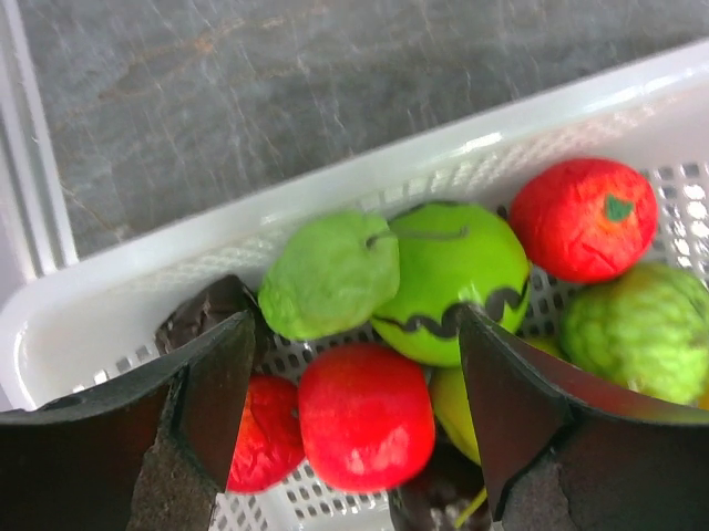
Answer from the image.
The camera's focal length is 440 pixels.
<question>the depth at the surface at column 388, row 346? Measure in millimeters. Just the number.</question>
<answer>241</answer>
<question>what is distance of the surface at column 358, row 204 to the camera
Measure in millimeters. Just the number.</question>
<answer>172</answer>
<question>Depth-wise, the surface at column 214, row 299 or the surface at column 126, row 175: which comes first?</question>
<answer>surface at column 214, row 299</answer>
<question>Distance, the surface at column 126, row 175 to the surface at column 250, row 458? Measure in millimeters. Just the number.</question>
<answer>183</answer>
